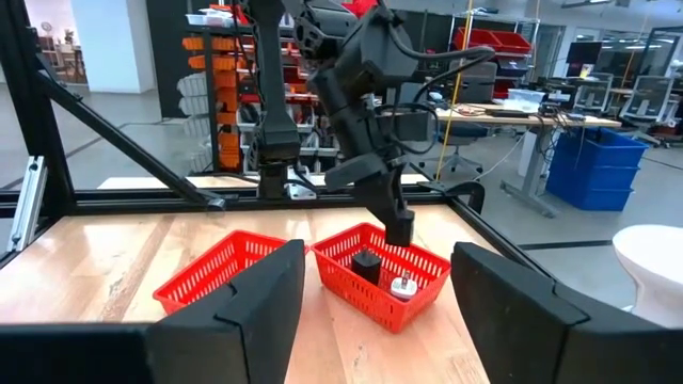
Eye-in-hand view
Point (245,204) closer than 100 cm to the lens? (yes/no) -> yes
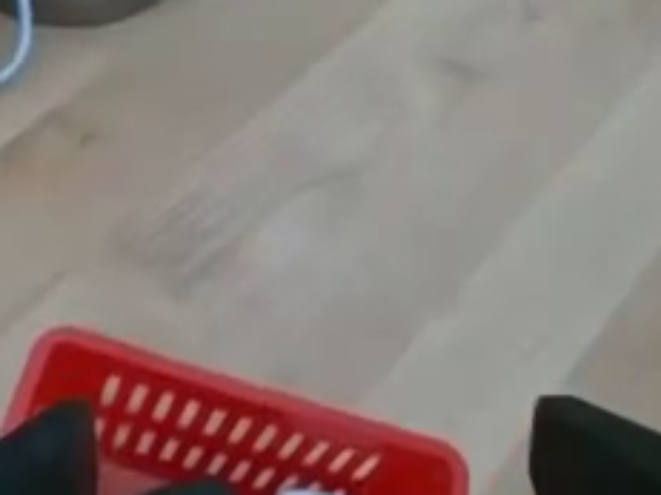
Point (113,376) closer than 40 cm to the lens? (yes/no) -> yes
